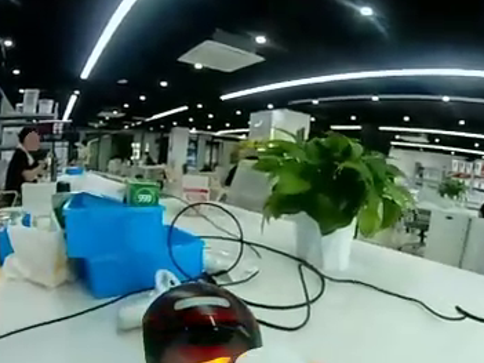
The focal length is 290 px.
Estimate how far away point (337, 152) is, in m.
0.567
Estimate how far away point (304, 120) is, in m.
4.544
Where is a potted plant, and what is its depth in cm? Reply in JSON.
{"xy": [331, 182], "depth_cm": 57.6}
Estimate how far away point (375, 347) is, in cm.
36.6
